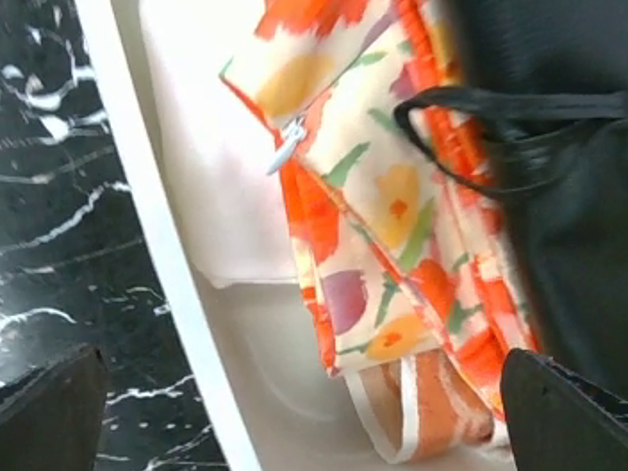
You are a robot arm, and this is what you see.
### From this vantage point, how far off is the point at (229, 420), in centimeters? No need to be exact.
approx. 20 centimeters

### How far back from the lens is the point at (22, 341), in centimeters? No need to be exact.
approx. 26 centimeters

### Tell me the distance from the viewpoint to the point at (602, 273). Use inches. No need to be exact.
approx. 8 inches

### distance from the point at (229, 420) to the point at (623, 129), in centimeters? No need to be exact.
approx. 14 centimeters

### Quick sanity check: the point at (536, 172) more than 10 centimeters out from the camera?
yes

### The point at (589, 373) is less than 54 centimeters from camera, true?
yes

